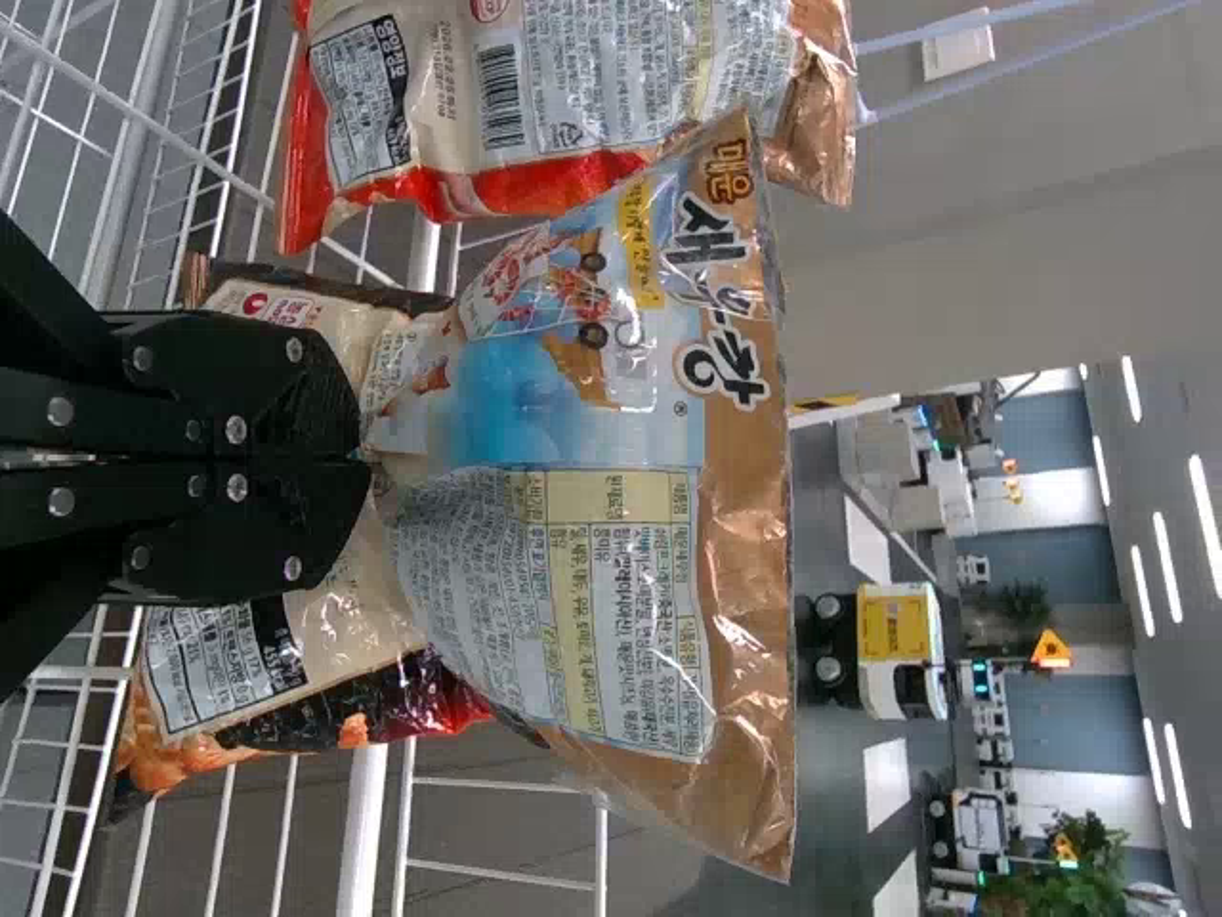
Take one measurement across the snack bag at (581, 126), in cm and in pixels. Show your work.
Physical size: about 19.9 cm
Endpoints: (291, 126), (850, 126)
Apparent size = 850 - 291 = 559 px
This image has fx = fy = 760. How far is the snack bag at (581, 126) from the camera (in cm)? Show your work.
Depth = focal length * physical size / apparent size = 760 * 19.9 / 559 = 27.1 cm
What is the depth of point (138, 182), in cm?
50.3
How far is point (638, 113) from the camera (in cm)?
24.7
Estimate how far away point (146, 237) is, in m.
0.50
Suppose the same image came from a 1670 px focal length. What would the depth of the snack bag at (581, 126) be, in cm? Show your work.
Depth = focal length * physical size / apparent size = 1670 * 19.9 / 559 = 59.5 cm
